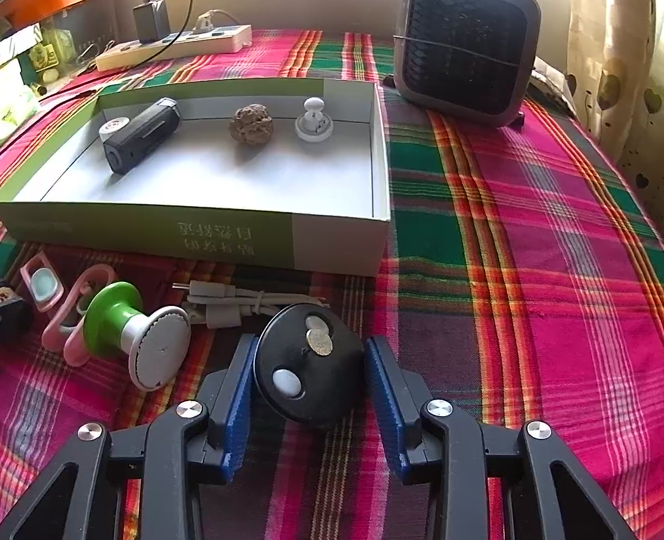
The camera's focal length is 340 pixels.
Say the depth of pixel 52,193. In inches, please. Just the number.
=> 7.2
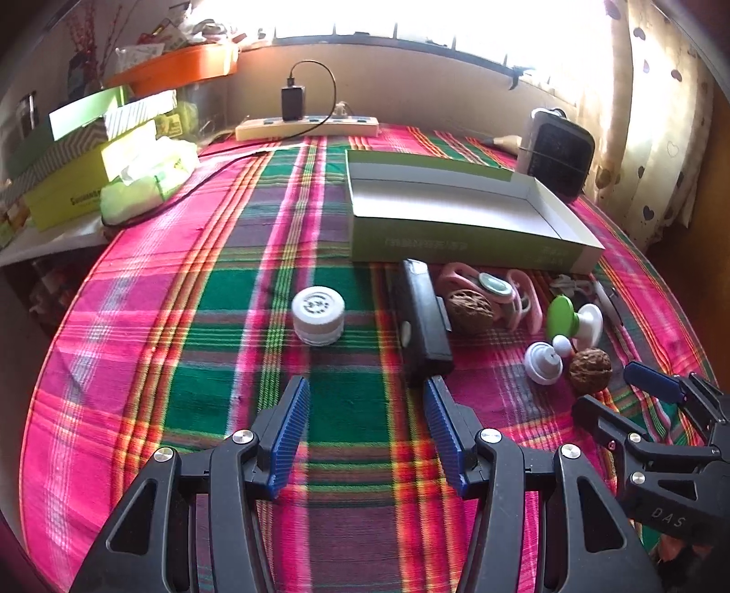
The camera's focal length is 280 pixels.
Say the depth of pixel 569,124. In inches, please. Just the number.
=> 9.8
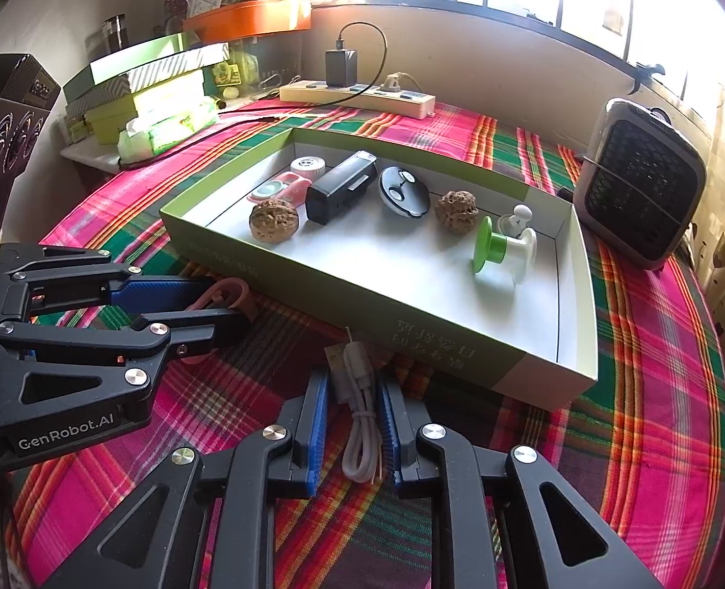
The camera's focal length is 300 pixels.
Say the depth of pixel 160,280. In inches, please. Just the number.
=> 4.7
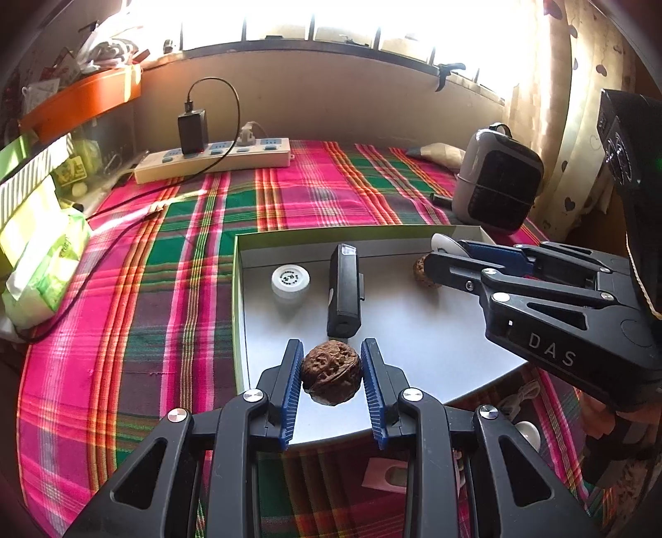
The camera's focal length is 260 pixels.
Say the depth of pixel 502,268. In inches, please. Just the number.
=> 4.1
